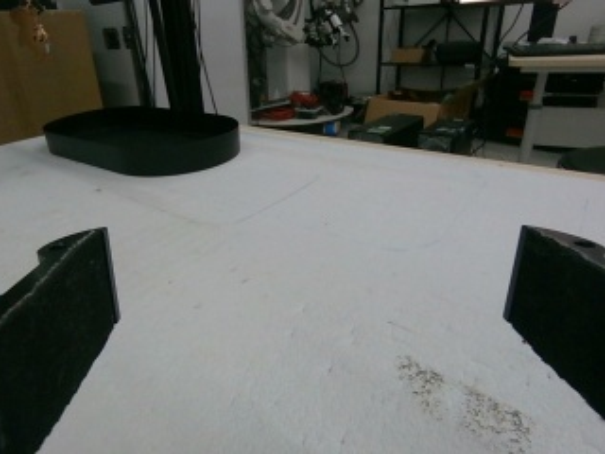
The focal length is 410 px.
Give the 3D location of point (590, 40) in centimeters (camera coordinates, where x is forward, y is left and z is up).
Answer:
(143.2, -94.2, 61.3)

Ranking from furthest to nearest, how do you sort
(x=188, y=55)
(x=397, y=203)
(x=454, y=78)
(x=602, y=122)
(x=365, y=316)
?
(x=454, y=78) → (x=602, y=122) → (x=188, y=55) → (x=397, y=203) → (x=365, y=316)

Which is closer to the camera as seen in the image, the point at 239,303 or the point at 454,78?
the point at 239,303

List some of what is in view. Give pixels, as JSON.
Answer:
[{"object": "black tray", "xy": [138, 140]}]

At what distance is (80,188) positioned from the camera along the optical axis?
0.384 metres

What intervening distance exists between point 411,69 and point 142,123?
289.2 cm

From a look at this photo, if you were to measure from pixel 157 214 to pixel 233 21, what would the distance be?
2599mm

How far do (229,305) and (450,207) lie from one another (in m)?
0.193

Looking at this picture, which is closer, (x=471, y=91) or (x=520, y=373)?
(x=520, y=373)

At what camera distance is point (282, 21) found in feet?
8.854

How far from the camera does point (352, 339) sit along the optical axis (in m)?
0.195

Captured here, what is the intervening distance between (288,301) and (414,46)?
10.683ft

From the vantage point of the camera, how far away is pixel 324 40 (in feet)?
9.542

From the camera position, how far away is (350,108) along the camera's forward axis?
10.473 feet

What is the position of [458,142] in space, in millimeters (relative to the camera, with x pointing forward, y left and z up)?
(1720, -625, 340)

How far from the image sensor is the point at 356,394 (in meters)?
0.166

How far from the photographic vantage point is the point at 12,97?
157.0 centimetres

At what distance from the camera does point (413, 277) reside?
0.786 ft
